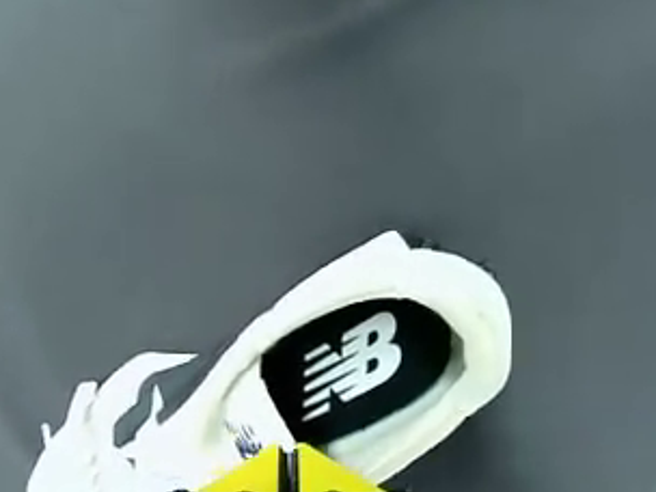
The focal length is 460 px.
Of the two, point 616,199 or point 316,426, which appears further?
point 616,199

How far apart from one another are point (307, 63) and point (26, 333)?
24.5cm

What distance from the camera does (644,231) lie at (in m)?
0.24

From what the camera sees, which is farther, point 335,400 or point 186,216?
point 186,216

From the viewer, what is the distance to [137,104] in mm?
252

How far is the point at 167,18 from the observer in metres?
0.26

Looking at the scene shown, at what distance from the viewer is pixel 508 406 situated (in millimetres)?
234

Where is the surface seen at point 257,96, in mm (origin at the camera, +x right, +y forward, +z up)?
(-39, 250, 87)

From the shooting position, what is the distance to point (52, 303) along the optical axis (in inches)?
9.65

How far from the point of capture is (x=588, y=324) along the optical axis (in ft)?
0.77

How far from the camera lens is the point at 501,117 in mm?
245

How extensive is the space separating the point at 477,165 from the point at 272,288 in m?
0.13

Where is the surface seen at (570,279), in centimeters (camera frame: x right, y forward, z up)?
(14.2, 23.8, -1.7)

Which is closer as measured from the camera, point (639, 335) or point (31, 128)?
point (639, 335)

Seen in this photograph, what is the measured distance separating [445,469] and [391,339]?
10.1cm

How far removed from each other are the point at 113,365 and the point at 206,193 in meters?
0.12

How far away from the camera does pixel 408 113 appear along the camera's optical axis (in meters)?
0.25
